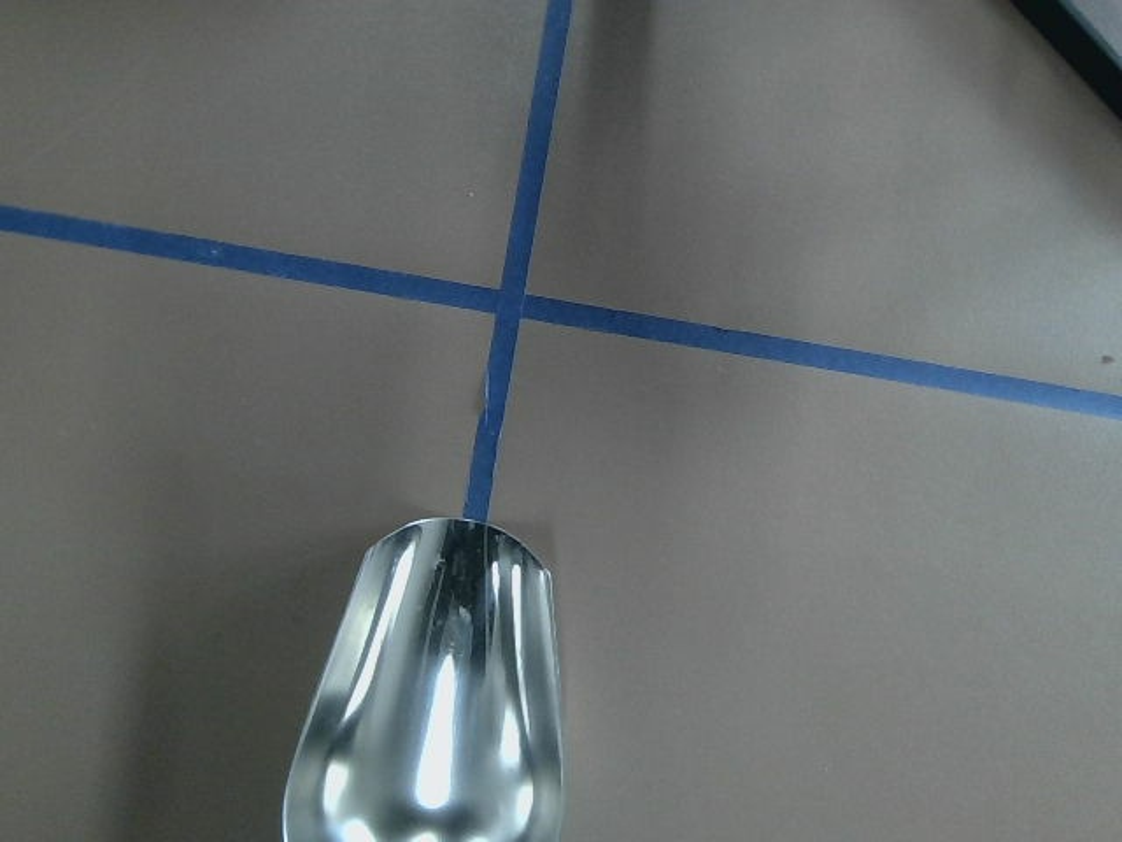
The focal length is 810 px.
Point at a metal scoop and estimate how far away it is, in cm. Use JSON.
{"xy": [430, 741], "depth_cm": 30.0}
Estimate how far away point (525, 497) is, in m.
0.328
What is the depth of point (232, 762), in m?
0.315
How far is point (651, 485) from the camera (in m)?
0.333
